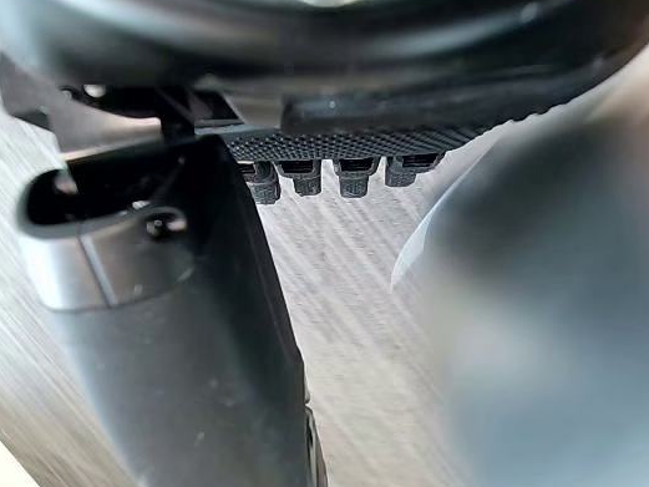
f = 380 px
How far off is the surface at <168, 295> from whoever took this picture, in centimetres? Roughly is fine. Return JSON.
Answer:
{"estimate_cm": 5}
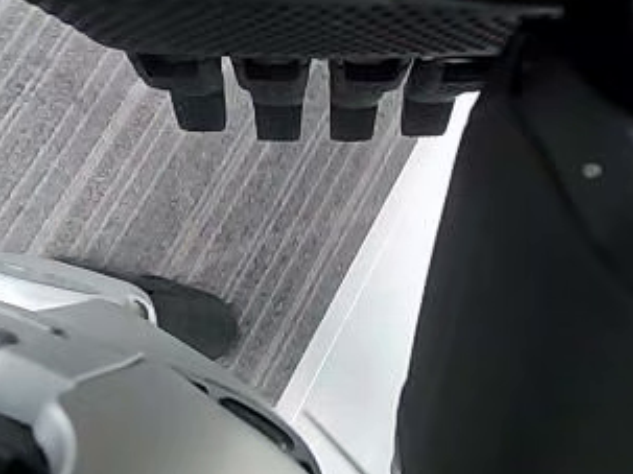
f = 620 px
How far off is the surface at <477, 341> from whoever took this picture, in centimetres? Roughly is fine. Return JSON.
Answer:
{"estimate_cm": 6}
